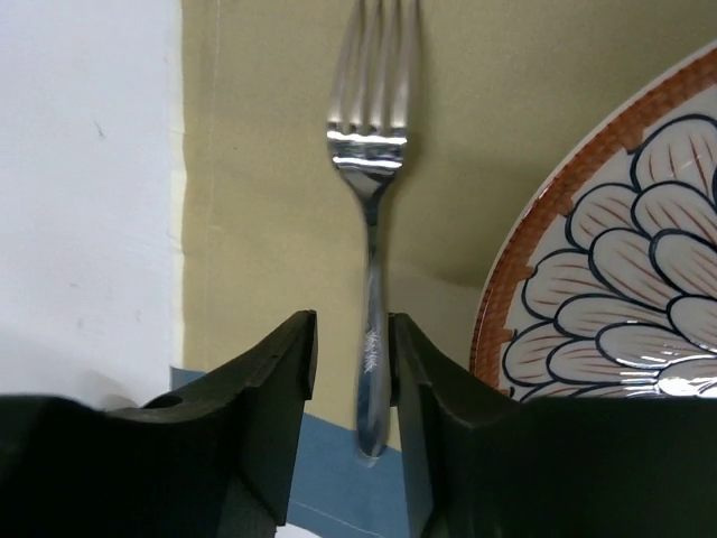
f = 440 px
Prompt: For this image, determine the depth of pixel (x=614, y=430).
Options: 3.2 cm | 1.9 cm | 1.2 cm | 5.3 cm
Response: 3.2 cm

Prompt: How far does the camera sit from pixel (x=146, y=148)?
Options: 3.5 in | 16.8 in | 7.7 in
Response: 7.7 in

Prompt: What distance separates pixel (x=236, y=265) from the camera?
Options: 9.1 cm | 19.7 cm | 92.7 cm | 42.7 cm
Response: 19.7 cm

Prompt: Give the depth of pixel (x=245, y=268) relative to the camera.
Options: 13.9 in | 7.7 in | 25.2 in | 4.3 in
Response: 7.7 in

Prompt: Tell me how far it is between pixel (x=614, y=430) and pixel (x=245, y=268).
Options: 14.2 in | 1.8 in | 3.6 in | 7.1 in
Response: 7.1 in

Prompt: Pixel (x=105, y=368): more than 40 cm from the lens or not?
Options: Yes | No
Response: No

